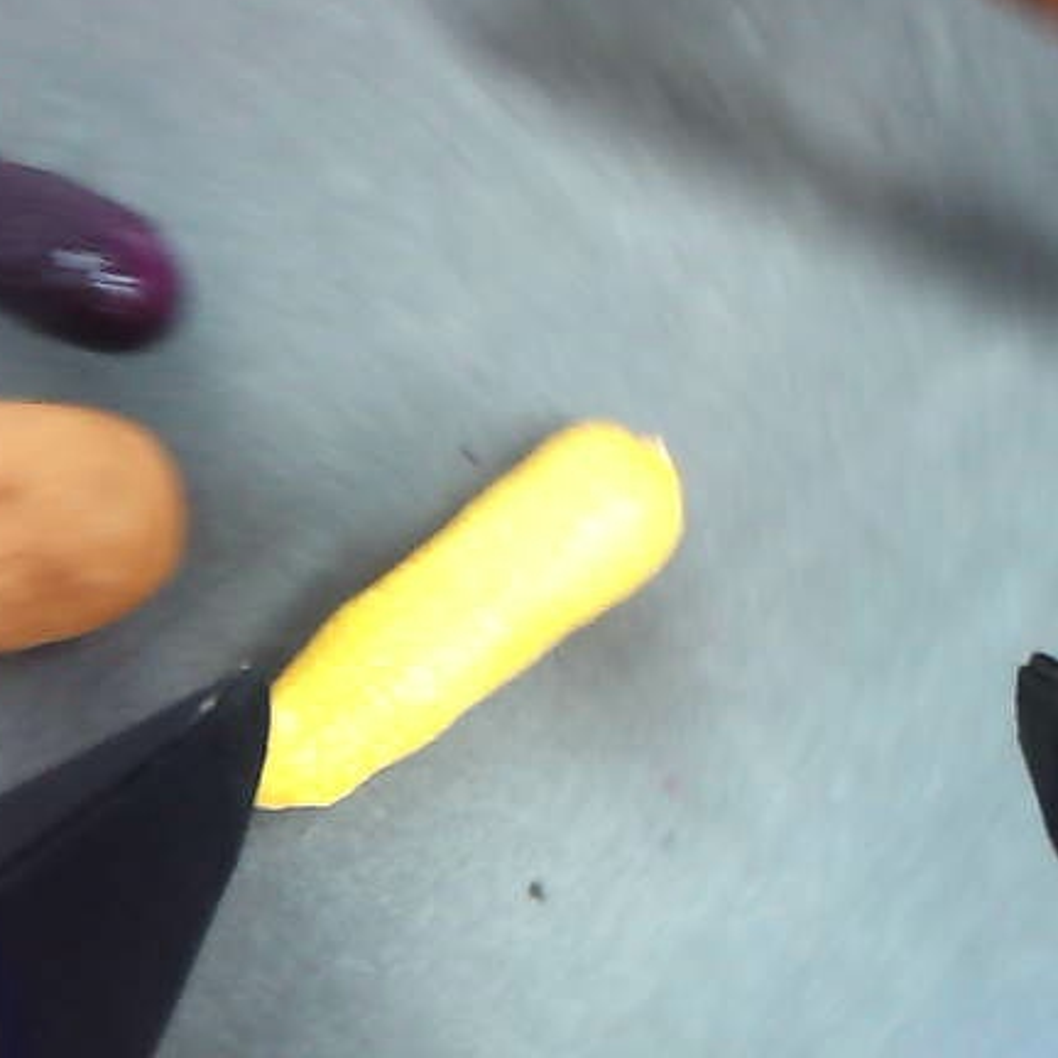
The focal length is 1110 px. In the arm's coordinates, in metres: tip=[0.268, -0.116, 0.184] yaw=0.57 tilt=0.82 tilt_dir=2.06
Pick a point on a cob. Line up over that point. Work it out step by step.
Cob: at (471, 608)
Going straight down, the gripper lands at: (597, 872)
Gap right in the picture ≈ -0.033 m
Gap up in the picture ≈ 0.056 m
Picture right, in the arm's axes = (cos(yaw), sin(yaw)) = (cos(0.57), sin(0.57)) = (0.842, 0.540)
Picture up, in the arm's axes = (-sin(yaw), cos(yaw)) = (-0.540, 0.842)
Move = gap right × picture right + gap up × picture up = -0.033 × (0.842, 0.540) + 0.056 × (-0.540, 0.842) = (-0.058, 0.029) m
Target = tip + move = (0.268, -0.116) + (-0.058, 0.029) = (0.210, -0.087) m
Length of the move = √((-0.058)² + 0.029²) = 0.065 m
Lined up already (within 0.02 m)? 0.065 ≥ 0.02, so no
